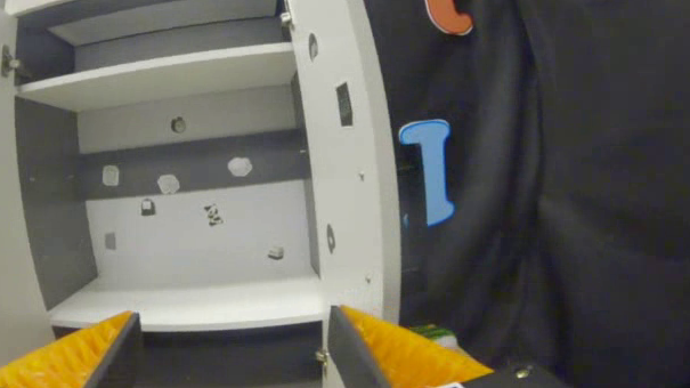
> Let me know how far beyond the spot at pixel x=107, y=160 the spot at pixel x=477, y=135 sits along the viewing direction. (in centimetres)
34.8 cm
> The spot at pixel x=529, y=209 — depth (centimetres)?
111.4 cm
> distance the spot at pixel x=107, y=160 and the spot at pixel x=529, y=209
(in centimetres)
123.0 cm
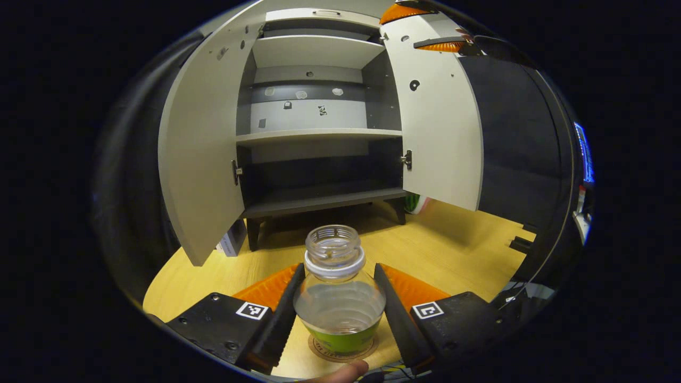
> Let me know how far beyond the spot at pixel x=407, y=315 the spot at pixel x=301, y=153 sits along the viewing direction. (in centimetres)
55.4 cm
> The spot at pixel x=315, y=106 — depth (centimetres)?
60.9 cm
> distance the spot at pixel x=364, y=167 and the spot at pixel x=368, y=199
(in centimetres)
29.1 cm
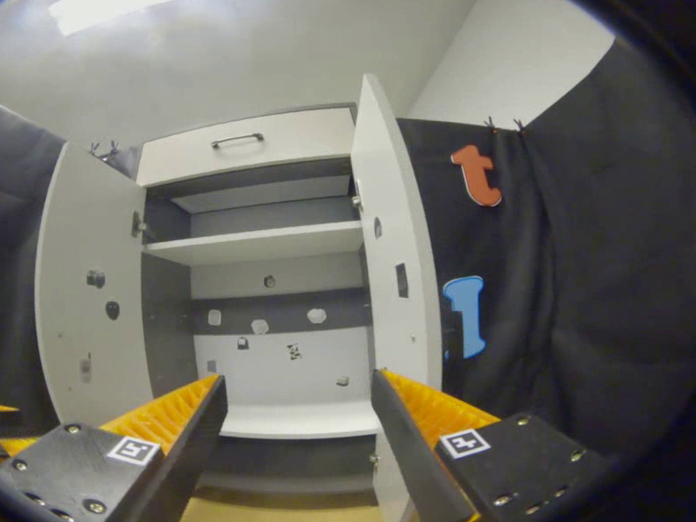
> Let me know how far beyond the spot at pixel x=67, y=256 the spot at pixel x=425, y=108 sits along the viewing direction. (in centimetres)
167.1 cm
> The spot at pixel x=313, y=77 — depth (centimetres)?
160.9 cm
> distance the spot at pixel x=135, y=262 and the spot at pixel x=313, y=77
(in centimetres)
188.7 cm
